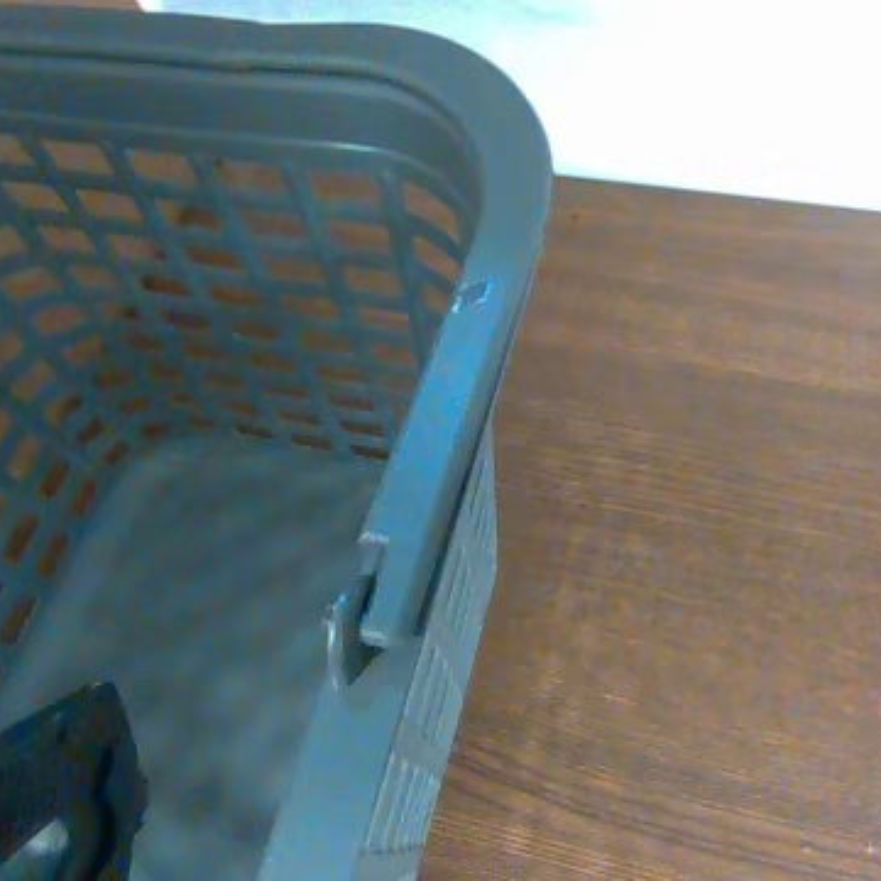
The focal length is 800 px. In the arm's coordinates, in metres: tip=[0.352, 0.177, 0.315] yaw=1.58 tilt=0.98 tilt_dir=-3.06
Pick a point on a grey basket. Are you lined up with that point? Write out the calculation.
Grey basket: at (143, 241)
Spot straight below the gripper: (599, 849)
Offset right in the picture ≈ -0.186 m
Offset up in the picture ≈ 0.231 m
Picture right, in the arm's axes = (cos(yaw), sin(yaw)) = (cos(1.58), sin(1.58)) = (-0.009, 1.000)
Picture up, in the arm's axes = (-sin(yaw), cos(yaw)) = (-1.000, -0.009)
Move = offset right × picture right + offset up × picture up = -0.186 × (-0.009, 1.000) + 0.231 × (-1.000, -0.009) = (-0.229, -0.188) m
New position = tip + move = (0.352, 0.177) + (-0.229, -0.188) = (0.123, -0.011) m
Length of the move = √((-0.229)² + (-0.188)²) = 0.296 m
Lined up (within 0.02 m)? 0.296 ≥ 0.02, so no
